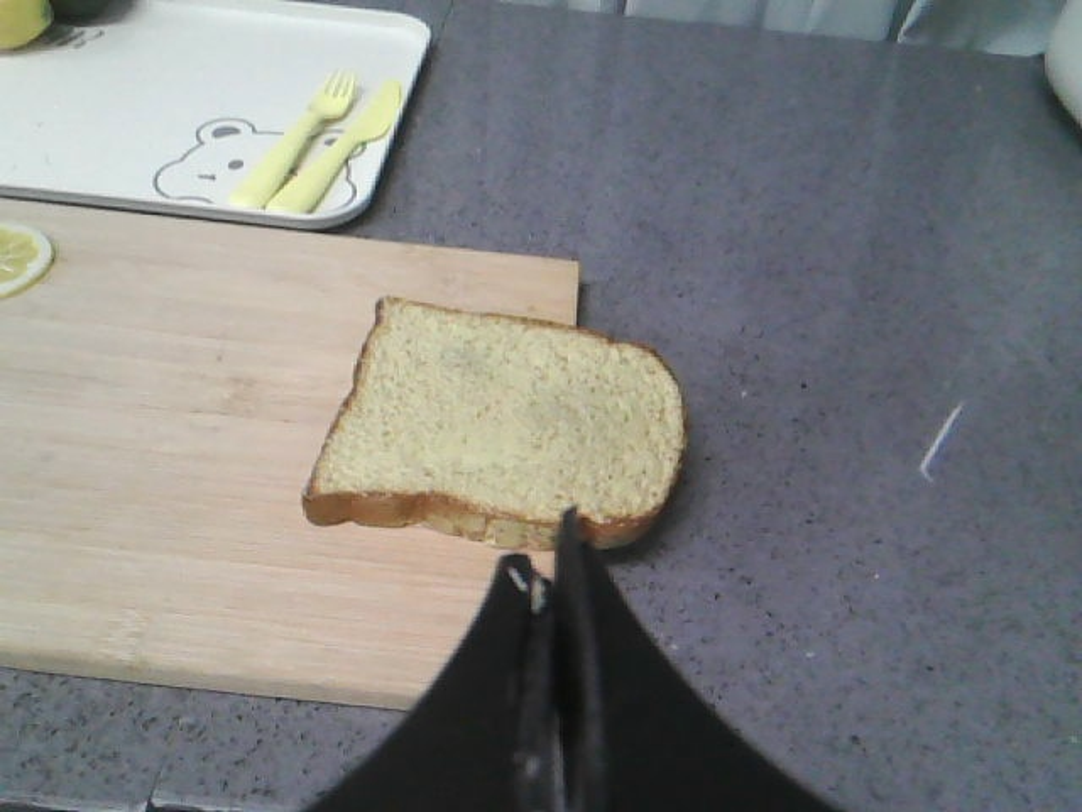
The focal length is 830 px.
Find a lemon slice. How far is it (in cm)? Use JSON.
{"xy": [24, 246], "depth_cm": 40.9}
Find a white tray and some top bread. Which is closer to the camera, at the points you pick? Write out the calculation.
White tray: pixel (144, 109), depth: about 53.3 cm
Top bread: pixel (482, 423), depth: about 33.8 cm
Comparison: 33.8 < 53.3
Closer: top bread
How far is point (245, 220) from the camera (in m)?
0.45
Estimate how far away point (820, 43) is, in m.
0.69
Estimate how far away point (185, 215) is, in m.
0.46
